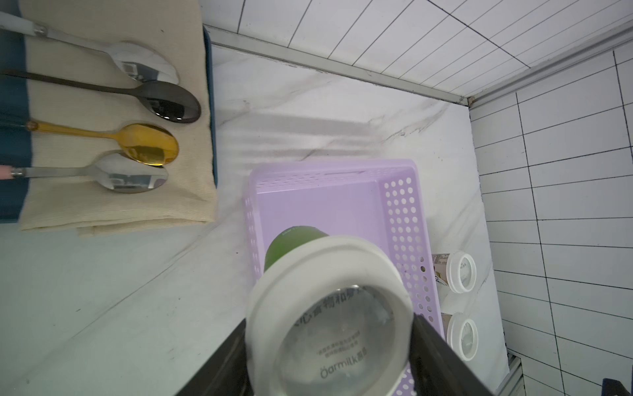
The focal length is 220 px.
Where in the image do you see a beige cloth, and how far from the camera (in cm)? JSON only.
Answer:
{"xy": [113, 205], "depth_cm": 18.8}

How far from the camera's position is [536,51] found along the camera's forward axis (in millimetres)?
473

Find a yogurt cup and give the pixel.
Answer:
(329, 326)

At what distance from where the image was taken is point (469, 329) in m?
0.390

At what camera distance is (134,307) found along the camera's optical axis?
21.5 cm

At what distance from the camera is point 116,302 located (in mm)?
208

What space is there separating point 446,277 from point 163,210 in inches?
16.71

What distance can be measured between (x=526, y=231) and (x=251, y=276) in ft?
2.240

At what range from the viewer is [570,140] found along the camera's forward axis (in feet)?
1.581

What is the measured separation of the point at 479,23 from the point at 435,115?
18.6cm

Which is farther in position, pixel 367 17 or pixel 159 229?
pixel 367 17

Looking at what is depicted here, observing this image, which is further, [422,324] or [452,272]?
[452,272]

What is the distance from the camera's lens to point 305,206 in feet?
1.054

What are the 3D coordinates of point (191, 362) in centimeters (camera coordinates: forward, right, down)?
(23.5, -14.3, 16.2)

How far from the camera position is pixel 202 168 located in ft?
0.792

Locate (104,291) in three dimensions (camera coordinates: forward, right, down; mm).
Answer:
(205, -205, 81)

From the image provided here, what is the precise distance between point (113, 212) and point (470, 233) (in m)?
0.690

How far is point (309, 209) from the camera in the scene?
1.063 feet

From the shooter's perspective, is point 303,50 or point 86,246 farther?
point 303,50
